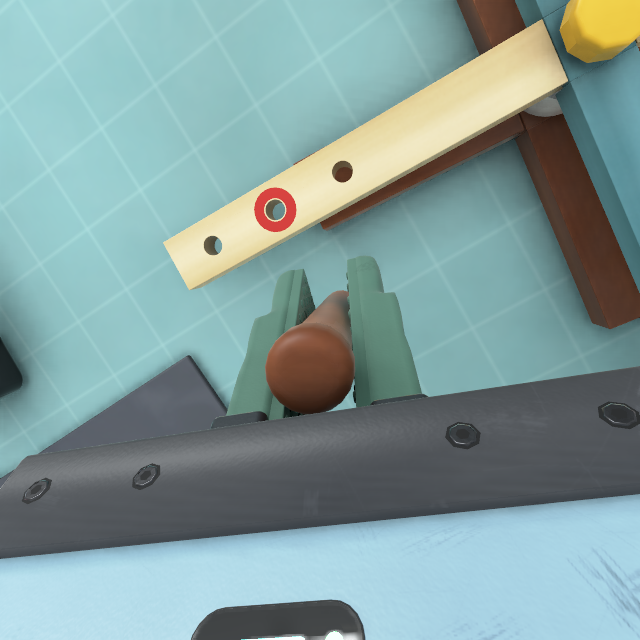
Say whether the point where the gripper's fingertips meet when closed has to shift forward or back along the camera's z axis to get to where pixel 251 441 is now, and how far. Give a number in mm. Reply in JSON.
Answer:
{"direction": "back", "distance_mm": 86}

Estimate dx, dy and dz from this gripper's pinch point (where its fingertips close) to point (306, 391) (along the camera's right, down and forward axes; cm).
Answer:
(-0.7, 2.7, -7.1)

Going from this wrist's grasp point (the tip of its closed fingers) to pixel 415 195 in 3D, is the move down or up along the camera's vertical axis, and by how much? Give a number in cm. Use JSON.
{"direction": "up", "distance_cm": 6.8}

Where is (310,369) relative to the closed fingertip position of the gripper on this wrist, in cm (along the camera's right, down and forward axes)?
(-0.6, 2.3, -7.2)

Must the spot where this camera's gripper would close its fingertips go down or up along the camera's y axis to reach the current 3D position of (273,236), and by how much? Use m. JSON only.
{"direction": "up", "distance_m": 0.032}

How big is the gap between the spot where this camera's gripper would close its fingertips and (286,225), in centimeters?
7.3

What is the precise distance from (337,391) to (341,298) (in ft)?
0.235

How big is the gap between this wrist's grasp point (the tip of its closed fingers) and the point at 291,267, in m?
0.129

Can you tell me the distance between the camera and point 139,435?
309 mm

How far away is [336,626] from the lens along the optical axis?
41 millimetres

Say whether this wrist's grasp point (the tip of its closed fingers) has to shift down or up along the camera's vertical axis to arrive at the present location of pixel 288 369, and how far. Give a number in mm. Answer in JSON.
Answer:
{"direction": "down", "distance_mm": 23}

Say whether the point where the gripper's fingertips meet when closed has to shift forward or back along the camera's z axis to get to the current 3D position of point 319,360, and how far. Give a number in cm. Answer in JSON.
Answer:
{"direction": "back", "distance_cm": 7.3}

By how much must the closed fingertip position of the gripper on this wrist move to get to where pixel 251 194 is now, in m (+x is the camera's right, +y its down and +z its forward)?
(-0.040, -0.054, 0.059)

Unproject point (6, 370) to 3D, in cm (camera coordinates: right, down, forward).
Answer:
(-24.1, 3.9, 30.5)

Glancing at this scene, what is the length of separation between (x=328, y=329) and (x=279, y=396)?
17 mm

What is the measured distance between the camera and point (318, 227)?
27.0cm

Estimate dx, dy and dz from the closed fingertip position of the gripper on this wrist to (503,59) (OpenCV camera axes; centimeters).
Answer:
(8.1, -10.8, 3.3)

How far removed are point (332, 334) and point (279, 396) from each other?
17 millimetres

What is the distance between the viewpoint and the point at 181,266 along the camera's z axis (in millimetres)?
223

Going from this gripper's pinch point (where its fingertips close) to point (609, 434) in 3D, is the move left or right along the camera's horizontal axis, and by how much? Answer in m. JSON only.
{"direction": "right", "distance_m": 0.034}
